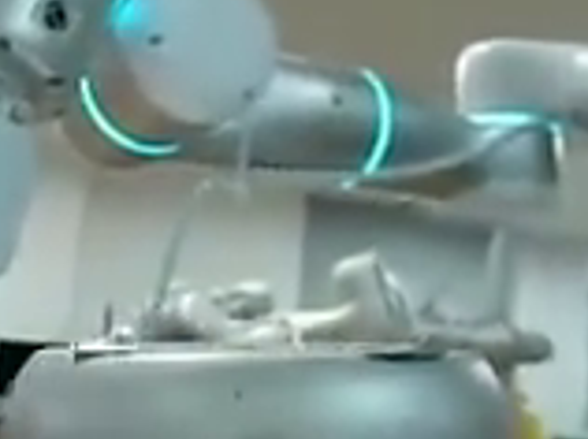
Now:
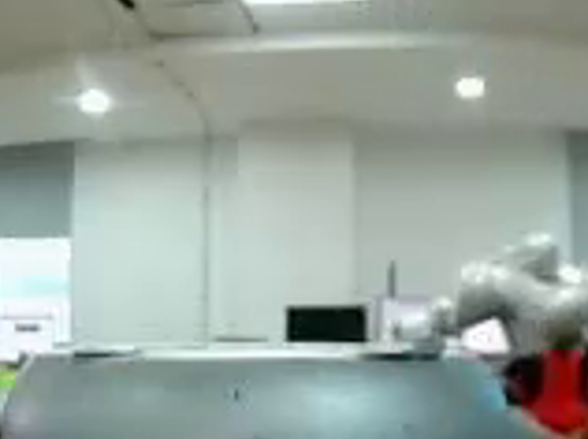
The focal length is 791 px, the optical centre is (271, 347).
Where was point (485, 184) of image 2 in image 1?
[218, 234]
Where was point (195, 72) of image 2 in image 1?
out of view
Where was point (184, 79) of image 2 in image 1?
out of view
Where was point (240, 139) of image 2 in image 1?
out of view
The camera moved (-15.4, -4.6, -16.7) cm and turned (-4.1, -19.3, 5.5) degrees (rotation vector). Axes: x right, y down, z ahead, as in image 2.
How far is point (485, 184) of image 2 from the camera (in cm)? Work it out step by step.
Match in image 1: (218, 234)
Lens distortion: too large to triangulate
Depth ~ 474.7 cm
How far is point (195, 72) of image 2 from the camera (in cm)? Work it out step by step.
Match in image 1: out of view, so can't triangulate
Depth ~ 427.1 cm
